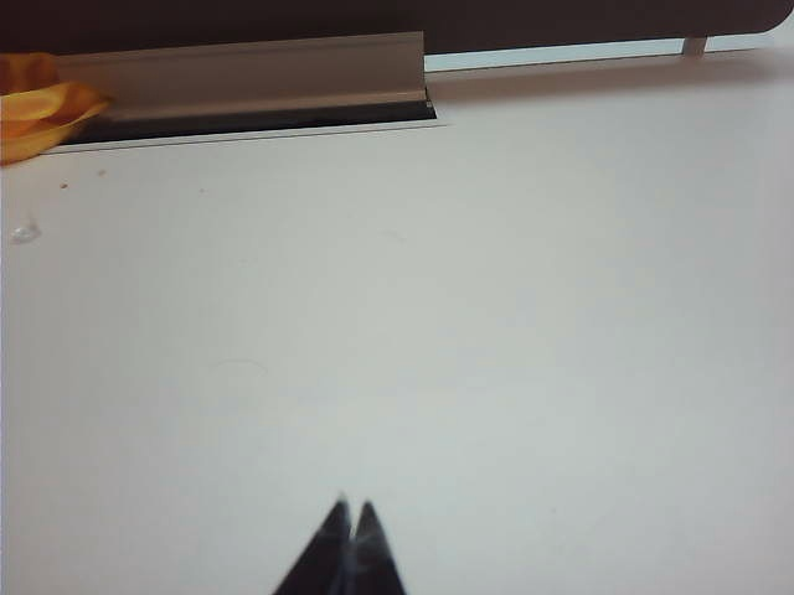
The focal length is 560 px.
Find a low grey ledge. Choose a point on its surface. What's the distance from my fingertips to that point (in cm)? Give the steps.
Where the fingertips would meet: pixel (352, 524), depth ~ 9.5 cm
Low grey ledge: pixel (249, 74), depth ~ 57.3 cm
Forward = object depth - fingertip depth = 57.3 - 9.5 = 47.8 cm
Right of the fingertips ~ -15.0 cm
Down from the fingertips ~ -26.5 cm
Total distance = sqrt(forward**2 + right**2 + down**2) = sqrt(47.8**2 + (-15.0)**2 + (-26.5)**2) = 56.7 cm
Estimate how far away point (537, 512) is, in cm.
21.6
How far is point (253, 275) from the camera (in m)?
0.347
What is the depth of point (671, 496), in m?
0.219
